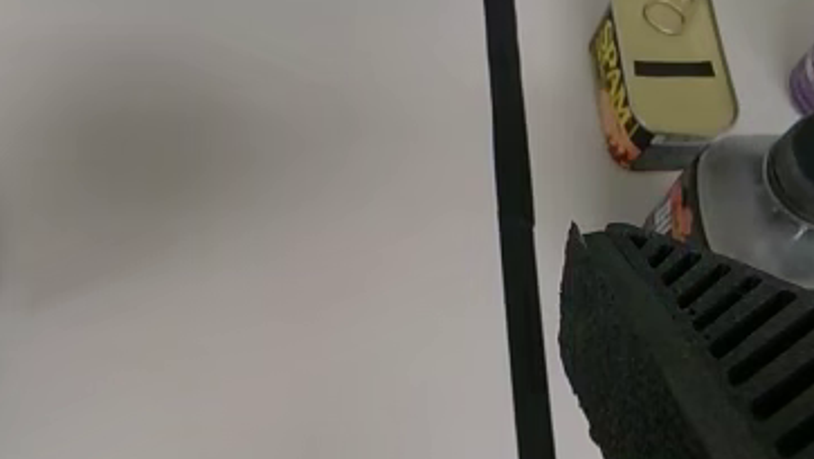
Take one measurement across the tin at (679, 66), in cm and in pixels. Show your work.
Actual size: about 6.7 cm
Opposite edges: (598, 85), (725, 56)
Apparent size = sqrt((725 - 598)^2 + (85 - 56)^2) = 130 px
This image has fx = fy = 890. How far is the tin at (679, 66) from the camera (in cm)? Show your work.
Distance = focal length * actual size / apparent size = 890 * 6.7 / 130 = 45.9 cm
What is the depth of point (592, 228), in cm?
47.4
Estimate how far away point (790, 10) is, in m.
0.55
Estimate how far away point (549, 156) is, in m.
0.50
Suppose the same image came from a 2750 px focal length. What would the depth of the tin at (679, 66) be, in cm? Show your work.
Distance = focal length * actual size / apparent size = 2750 * 6.7 / 130 = 141.7 cm
